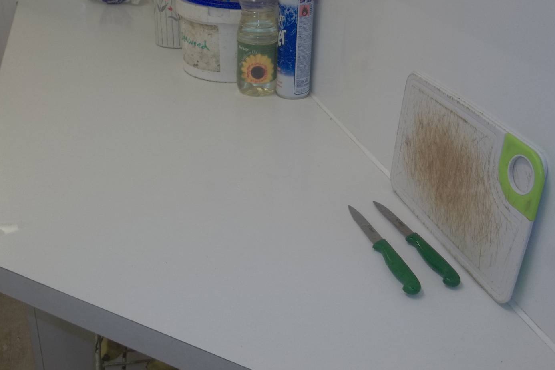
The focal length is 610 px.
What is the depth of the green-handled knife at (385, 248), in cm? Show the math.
Edges: (352, 206), (416, 295)
Actual span parallel to the image plane ~ 13.0 cm
Span in the image = sqrt((416 - 352)**2 + (295 - 206)**2) = 110 px
Depth = focal length * actual span / span in the image = 610 * 13.0 / 110 = 72.1 cm
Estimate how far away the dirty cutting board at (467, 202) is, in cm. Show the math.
Edges: (411, 74), (504, 303)
Actual span parallel to the image plane ~ 29.3 cm
Span in the image = sqrt((504 - 411)**2 + (303 - 74)**2) = 247 px
Depth = focal length * actual span / span in the image = 610 * 29.3 / 247 = 72.4 cm
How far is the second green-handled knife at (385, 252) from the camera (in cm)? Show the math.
Edges: (353, 207), (416, 295)
Actual span parallel to the image plane ~ 12.9 cm
Span in the image = sqrt((416 - 353)**2 + (295 - 207)**2) = 108 px
Depth = focal length * actual span / span in the image = 610 * 12.9 / 108 = 72.9 cm
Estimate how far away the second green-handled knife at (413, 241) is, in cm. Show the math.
Edges: (379, 203), (456, 287)
Actual span parallel to the image plane ~ 13.9 cm
Span in the image = sqrt((456 - 379)**2 + (287 - 203)**2) = 114 px
Depth = focal length * actual span / span in the image = 610 * 13.9 / 114 = 74.4 cm
